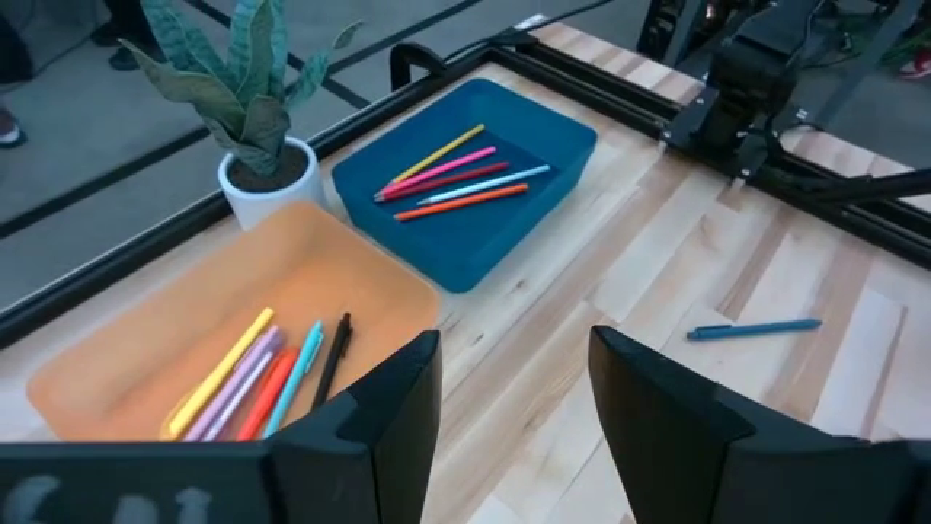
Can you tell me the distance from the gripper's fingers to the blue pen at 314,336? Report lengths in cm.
35.5
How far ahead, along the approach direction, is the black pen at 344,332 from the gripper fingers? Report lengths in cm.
29.0
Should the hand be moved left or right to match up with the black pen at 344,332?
left
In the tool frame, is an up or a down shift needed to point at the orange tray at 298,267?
down
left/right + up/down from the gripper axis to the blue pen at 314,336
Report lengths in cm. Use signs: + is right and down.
(-15.2, 15.0)
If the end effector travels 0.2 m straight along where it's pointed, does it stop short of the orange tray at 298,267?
yes
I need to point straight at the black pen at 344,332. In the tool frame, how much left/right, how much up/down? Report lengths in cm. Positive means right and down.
(-12.7, 14.9)
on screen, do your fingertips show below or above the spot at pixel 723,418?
above
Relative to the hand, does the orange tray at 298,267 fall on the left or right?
left
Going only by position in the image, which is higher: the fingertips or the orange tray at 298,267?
the orange tray at 298,267
